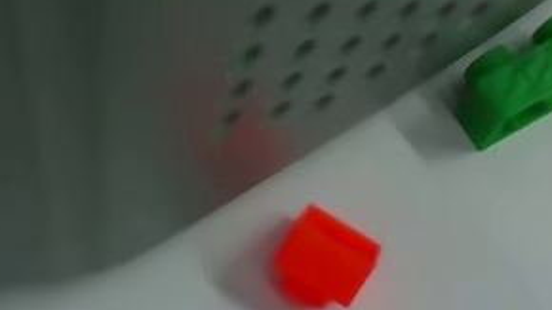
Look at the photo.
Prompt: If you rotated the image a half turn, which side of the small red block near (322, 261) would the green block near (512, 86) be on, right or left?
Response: Left

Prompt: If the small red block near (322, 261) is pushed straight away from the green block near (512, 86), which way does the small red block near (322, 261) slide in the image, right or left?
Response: Left

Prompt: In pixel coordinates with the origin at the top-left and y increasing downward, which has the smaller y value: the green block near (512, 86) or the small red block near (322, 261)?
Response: The green block

